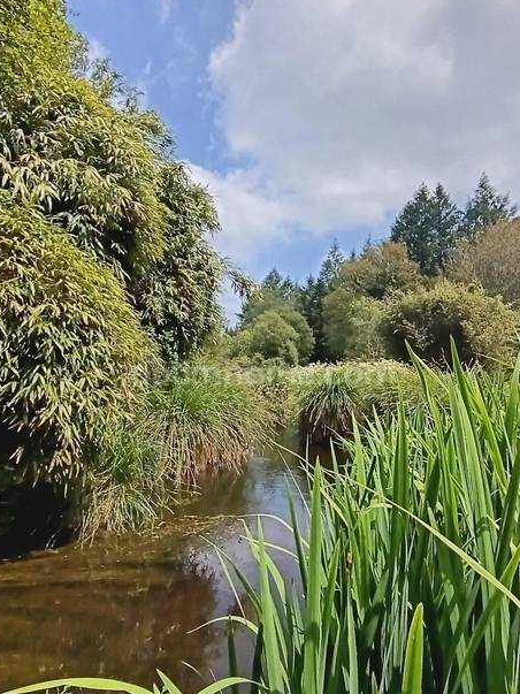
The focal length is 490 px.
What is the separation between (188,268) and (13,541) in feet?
10.4

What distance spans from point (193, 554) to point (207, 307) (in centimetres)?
302

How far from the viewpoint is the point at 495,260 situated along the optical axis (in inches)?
655

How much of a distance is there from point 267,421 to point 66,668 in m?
4.72

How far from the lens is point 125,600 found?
265 cm

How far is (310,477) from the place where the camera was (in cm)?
100

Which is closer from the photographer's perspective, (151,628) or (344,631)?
(344,631)

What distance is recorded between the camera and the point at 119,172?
12.4 ft

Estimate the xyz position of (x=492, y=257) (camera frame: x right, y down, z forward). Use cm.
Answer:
(790, -305, 1674)

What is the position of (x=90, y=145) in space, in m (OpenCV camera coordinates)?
(-1.26, -1.49, 3.64)

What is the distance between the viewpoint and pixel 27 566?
9.98 feet

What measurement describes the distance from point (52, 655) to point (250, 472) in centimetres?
389

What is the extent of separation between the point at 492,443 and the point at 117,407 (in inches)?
109

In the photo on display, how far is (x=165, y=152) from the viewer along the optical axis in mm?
5551

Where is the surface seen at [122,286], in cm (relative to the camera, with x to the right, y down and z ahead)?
(-113, -50, 405)

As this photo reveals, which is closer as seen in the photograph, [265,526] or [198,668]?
[198,668]

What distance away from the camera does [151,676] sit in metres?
2.01

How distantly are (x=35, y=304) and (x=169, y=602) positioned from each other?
1.85m

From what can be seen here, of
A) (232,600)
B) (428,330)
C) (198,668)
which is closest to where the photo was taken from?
(198,668)

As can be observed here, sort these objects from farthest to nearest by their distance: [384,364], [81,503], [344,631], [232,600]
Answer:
[384,364]
[81,503]
[232,600]
[344,631]

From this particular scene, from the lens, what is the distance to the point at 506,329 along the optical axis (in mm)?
10374

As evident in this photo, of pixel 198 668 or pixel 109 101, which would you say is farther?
pixel 109 101

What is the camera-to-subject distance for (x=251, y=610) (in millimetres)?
2543
